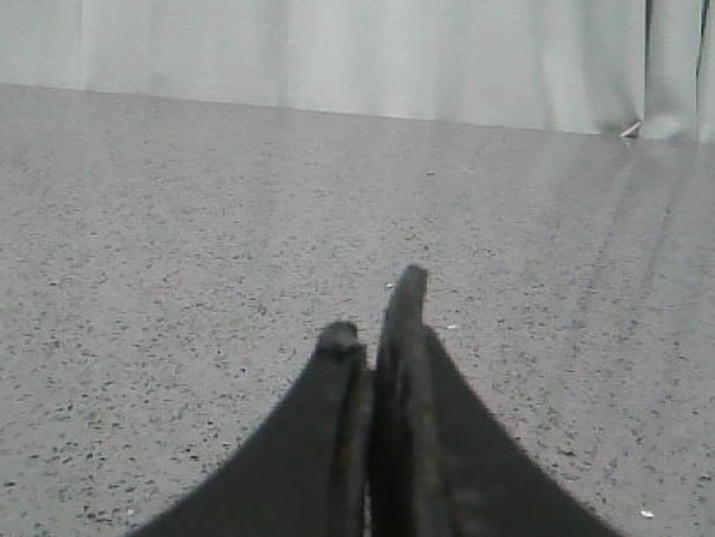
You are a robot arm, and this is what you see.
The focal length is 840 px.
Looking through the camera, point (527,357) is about 36.6 cm away.
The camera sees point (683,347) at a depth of 38.8 cm.
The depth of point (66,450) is 28.3 cm.
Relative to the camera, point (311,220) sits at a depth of 50.6 cm.
